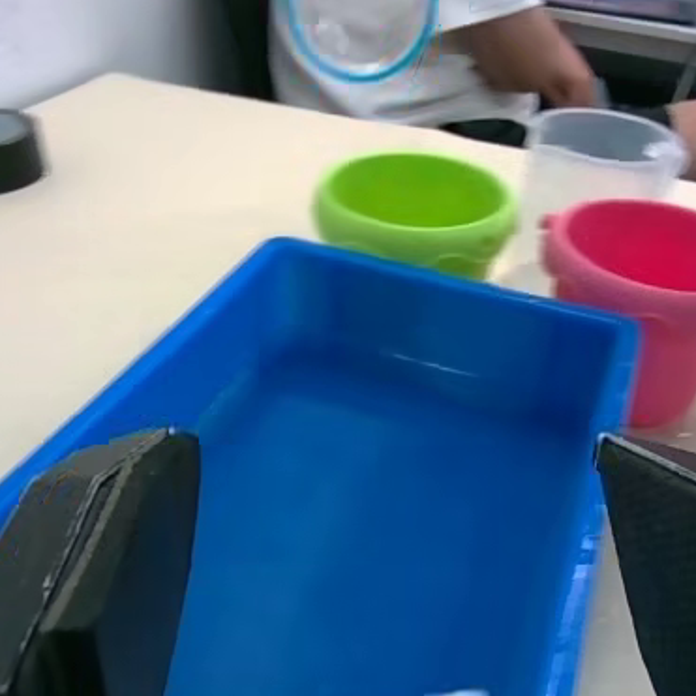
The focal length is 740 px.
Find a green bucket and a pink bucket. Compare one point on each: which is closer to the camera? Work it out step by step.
Green bucket: at (376, 194), depth ≈ 42.5 cm
Pink bucket: at (693, 259), depth ≈ 38.5 cm
Compare the depths: 38.5 < 42.5
Closer: pink bucket
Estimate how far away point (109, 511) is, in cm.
6.7
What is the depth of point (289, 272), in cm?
35.8
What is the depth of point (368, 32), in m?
0.901
